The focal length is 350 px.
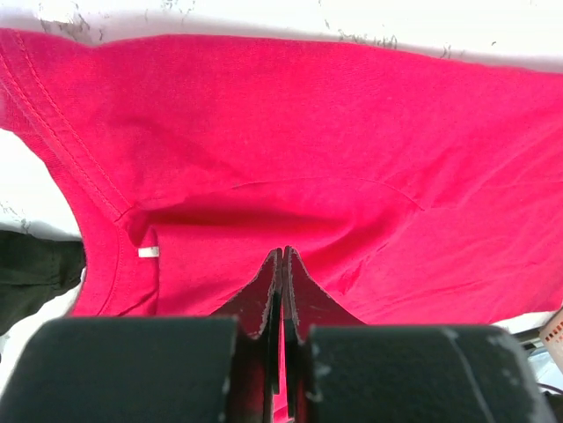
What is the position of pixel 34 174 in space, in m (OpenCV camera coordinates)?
(-0.124, -0.019, 0.167)

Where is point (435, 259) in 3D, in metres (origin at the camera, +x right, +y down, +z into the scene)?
(0.150, 0.047, 0.345)

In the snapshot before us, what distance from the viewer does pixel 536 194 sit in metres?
0.34

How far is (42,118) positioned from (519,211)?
39.9cm

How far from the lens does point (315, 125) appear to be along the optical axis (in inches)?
8.03

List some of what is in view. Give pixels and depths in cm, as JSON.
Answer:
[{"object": "small white label", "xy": [148, 252], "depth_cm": 21.5}]

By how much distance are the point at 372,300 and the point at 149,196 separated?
0.25 m

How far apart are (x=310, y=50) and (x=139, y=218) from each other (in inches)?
5.02

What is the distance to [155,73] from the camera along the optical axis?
0.15 metres

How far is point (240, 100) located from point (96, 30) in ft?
0.22

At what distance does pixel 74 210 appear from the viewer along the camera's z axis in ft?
0.59

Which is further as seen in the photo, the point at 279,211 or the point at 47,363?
the point at 279,211

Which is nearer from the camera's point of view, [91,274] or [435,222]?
[91,274]

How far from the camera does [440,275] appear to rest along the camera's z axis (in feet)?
1.20

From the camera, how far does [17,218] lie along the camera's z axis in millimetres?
176

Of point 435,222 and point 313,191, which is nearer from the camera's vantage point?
point 313,191

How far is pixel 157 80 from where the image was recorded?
5.98 inches

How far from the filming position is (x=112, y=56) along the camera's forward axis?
14.0cm
